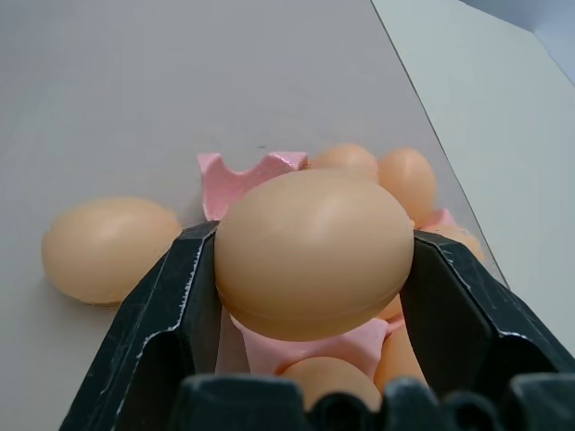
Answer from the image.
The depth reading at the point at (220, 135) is 0.22 m.
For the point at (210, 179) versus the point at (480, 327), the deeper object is the point at (210, 179).
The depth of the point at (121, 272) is 0.12 m.
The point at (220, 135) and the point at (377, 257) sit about 0.16 m from each other.
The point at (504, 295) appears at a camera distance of 0.07 m.
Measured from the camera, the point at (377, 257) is 0.08 m away.
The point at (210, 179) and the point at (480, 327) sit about 0.12 m from each other.
